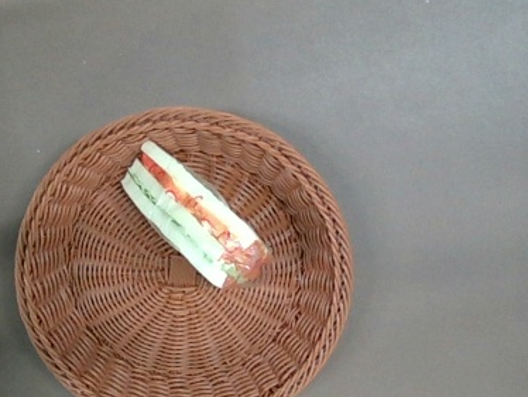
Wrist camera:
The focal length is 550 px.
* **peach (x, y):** Not found
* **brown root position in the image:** No brown root in this image
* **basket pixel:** <160, 346>
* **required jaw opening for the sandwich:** 5.3 cm
